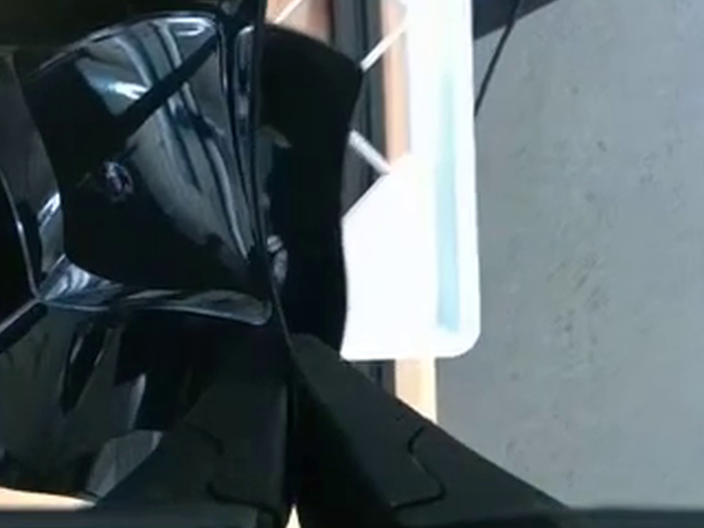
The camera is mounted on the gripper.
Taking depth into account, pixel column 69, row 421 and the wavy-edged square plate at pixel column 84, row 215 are 36 mm apart.
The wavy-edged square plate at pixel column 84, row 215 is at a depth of 114 mm.
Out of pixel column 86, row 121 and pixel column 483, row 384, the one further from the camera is pixel column 483, row 384.
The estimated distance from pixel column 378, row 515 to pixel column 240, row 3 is 77 mm.
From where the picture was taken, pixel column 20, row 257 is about 115 mm away.
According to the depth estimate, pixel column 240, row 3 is 106 mm from the camera.
